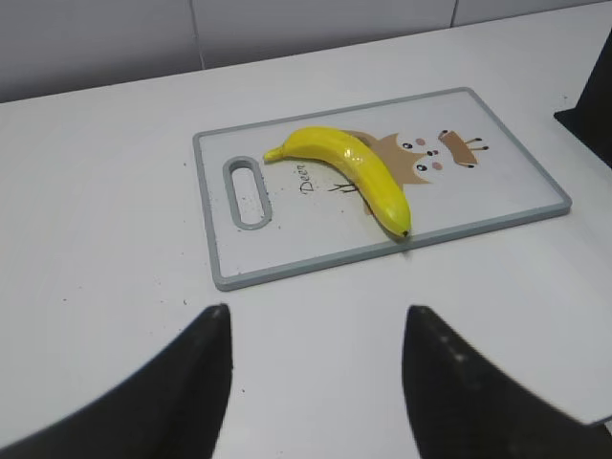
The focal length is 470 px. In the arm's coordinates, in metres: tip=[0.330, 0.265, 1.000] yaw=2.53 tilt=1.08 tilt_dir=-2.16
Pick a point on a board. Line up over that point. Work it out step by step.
Board: pixel (449, 225)
Spot straight below the gripper: below the picture
Offset right in the picture ≈ 0.124 m
Offset up in the picture ≈ 0.230 m
Picture right, in the arm's axes = (cos(yaw), sin(yaw)) = (cos(2.53), sin(2.53)) = (-0.819, 0.574)
Picture up, in the arm's axes = (-sin(yaw), cos(yaw)) = (-0.574, -0.819)
Move = offset right * picture right + offset up * picture up = 0.124 * (-0.819, 0.574) + 0.230 * (-0.574, -0.819) = (-0.234, -0.117) m
Goal = tip + move = (0.330, 0.265) + (-0.234, -0.117) = (0.096, 0.148) m
Distance to move = sqrt((-0.234)^2 + (-0.117)^2) = 0.262 m
Lined up to begin with (within 0.02 m)? 0.262 >= 0.02, so no
